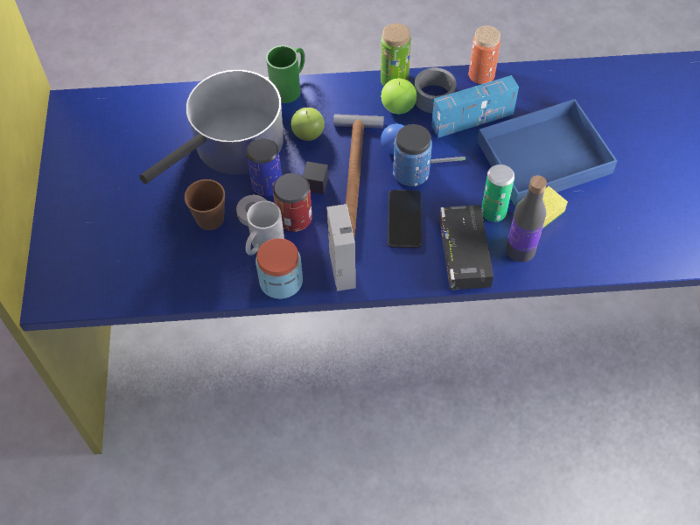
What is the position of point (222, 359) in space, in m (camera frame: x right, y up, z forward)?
(-0.347, -0.263, 2.572)

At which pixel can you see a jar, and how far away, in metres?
(279,268), 1.799 metres

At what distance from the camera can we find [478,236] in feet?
6.230

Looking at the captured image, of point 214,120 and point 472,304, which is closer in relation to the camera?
point 214,120

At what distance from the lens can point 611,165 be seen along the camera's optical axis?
6.562 ft

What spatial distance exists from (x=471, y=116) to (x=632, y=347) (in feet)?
2.960

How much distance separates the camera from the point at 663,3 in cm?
326.8

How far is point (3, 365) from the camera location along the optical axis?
8.436 ft

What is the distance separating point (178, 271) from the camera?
6.279 ft

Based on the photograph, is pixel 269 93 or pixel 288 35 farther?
pixel 288 35

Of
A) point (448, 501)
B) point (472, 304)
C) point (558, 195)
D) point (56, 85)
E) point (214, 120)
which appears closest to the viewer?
point (558, 195)

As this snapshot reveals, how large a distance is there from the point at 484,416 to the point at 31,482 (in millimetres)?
1172

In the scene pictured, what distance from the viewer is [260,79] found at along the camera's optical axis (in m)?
2.046

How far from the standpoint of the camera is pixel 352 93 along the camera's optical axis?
7.086ft

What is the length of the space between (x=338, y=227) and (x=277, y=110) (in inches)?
16.72

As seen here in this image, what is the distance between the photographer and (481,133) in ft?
6.685

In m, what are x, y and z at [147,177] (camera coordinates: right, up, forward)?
(-0.399, 0.168, 1.863)

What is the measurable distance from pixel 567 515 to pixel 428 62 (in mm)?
1545
